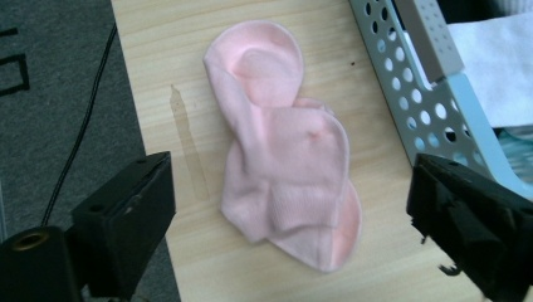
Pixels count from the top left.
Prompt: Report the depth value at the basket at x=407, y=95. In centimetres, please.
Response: Its depth is about 18.4 centimetres.

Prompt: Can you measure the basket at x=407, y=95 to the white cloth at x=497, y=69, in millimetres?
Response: That's roughly 78 millimetres.

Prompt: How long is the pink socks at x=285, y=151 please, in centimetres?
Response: around 17.6 centimetres

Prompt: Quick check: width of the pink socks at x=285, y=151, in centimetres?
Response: Roughly 8.4 centimetres.

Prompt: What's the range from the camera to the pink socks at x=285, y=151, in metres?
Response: 0.189 metres from the camera.

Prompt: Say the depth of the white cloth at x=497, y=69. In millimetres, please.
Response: About 199 millimetres from the camera.

